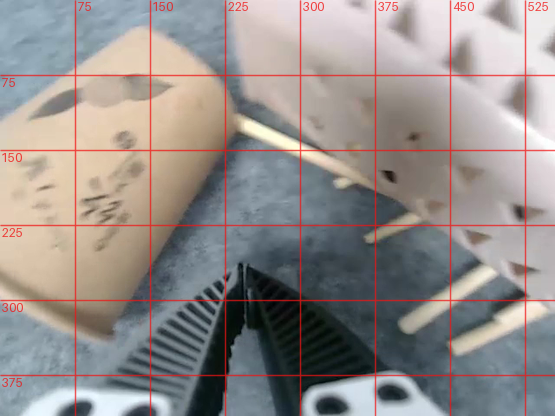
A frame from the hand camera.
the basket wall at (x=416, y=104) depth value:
0.097m
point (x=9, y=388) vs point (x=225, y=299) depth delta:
0.039m
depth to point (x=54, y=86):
0.119m
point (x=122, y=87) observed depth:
0.118m
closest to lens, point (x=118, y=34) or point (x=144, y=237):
point (x=144, y=237)
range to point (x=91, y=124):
0.111m
